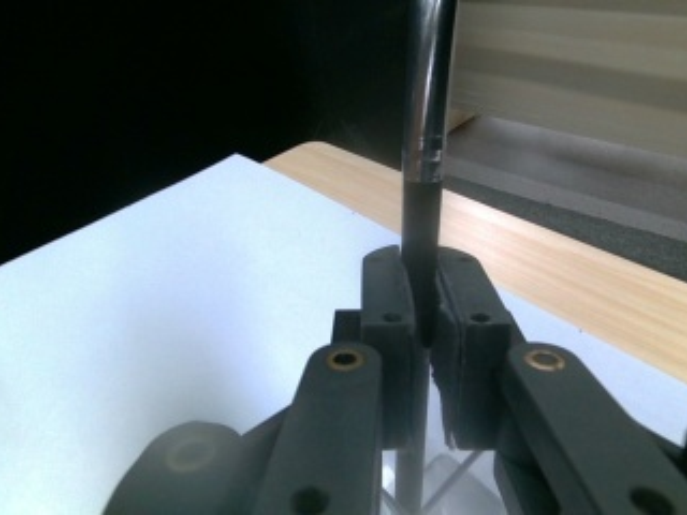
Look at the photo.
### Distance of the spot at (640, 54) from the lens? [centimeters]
~106 cm.

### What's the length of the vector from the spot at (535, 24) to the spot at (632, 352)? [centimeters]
~121 cm.

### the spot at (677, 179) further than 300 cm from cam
No.

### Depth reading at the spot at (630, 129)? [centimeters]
~117 cm.

